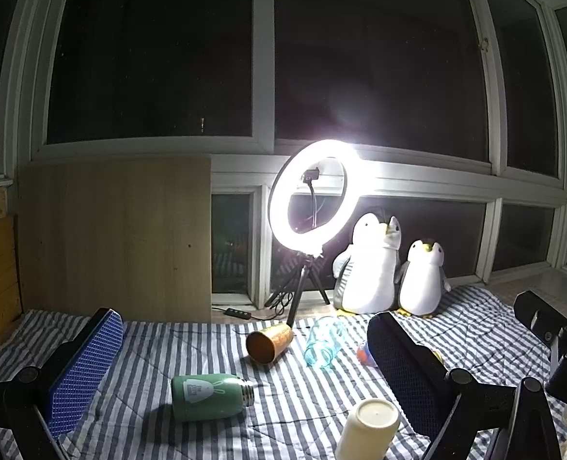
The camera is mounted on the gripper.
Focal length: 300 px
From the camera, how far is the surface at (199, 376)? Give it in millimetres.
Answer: approx. 411 millimetres
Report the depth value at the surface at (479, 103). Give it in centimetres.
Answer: approx. 91.0 centimetres
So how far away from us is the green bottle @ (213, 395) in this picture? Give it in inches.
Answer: approx. 15.3 inches
